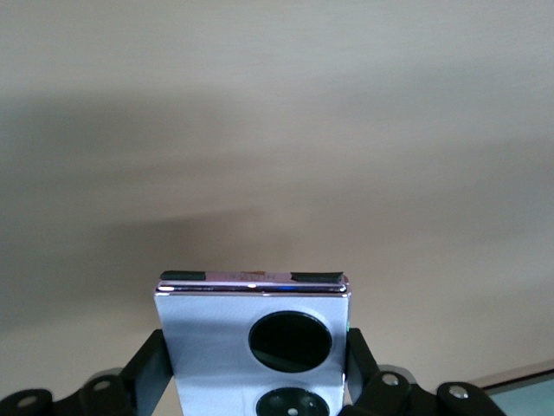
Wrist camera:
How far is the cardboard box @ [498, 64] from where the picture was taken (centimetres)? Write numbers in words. Not in the image.
